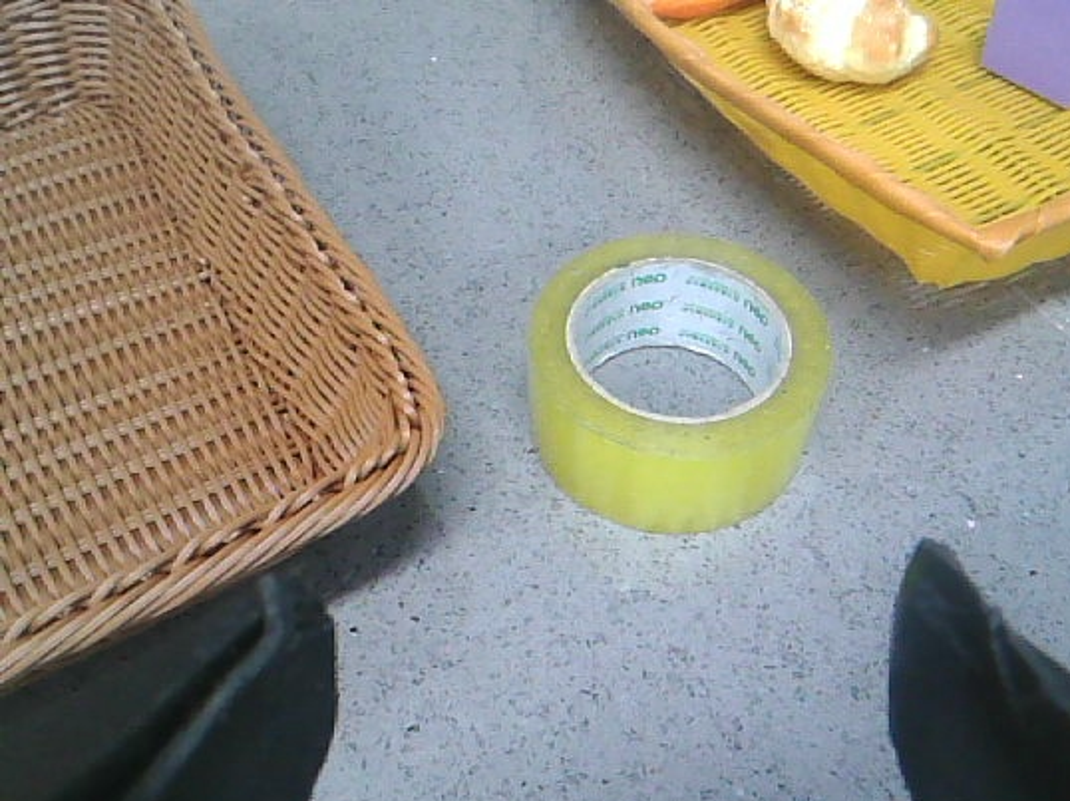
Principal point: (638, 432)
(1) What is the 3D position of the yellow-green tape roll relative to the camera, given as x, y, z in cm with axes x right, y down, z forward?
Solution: (0.4, 1.3, 32.8)
